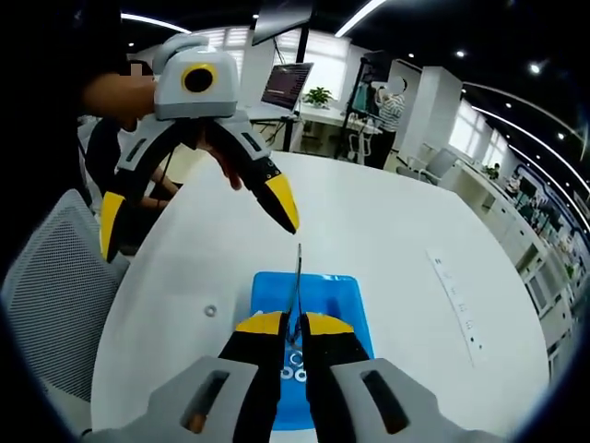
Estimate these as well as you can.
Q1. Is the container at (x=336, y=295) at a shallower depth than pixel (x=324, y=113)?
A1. yes

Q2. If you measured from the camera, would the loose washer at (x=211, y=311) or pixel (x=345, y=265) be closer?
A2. loose washer at (x=211, y=311)

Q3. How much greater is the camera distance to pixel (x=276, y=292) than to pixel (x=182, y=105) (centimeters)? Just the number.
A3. 10.8

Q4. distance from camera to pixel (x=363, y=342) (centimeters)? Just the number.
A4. 16.7

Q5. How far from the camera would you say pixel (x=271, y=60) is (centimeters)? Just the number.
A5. 279.3

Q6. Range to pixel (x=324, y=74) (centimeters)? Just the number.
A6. 310.5

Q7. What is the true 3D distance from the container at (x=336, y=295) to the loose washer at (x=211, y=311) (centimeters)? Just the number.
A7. 16.2

